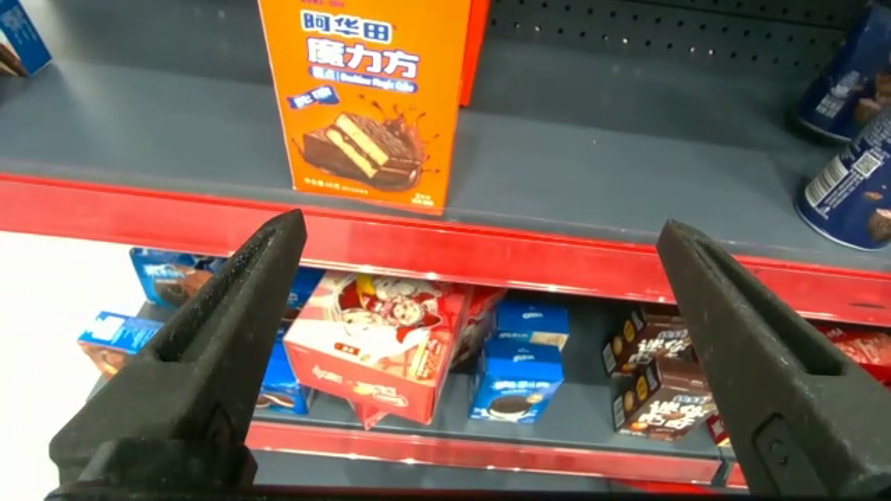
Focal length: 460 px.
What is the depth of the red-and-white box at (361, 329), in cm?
45.4
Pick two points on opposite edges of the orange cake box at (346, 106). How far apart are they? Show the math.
Physical size: about 10.0 cm
Opposite edges: (279, 106), (457, 106)
Apparent size = 457 - 279 = 178 px
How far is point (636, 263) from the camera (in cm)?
31.0
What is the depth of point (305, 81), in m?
0.239
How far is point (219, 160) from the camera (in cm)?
30.8
